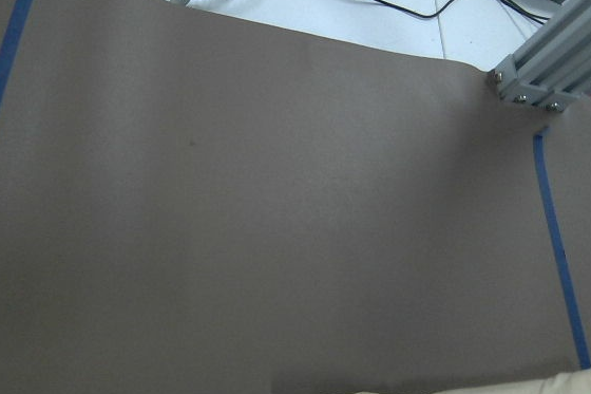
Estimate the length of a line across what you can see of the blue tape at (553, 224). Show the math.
True span ≈ 18.7 cm
Edge pixels: (538, 133), (582, 368)
Apparent span = √((582 − 538)² + (368 − 133)²) = 239 px
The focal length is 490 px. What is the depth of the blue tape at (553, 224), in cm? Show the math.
Depth = focal length × true span ÷ apparent span = 490 × 18.7 ÷ 239 = 38.3 cm
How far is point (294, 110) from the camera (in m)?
0.351
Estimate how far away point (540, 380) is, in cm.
31.6
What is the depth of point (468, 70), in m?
0.416
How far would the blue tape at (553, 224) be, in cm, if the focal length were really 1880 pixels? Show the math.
Depth = focal length × true span ÷ apparent span = 1880 × 18.7 ÷ 239 = 147.1 cm
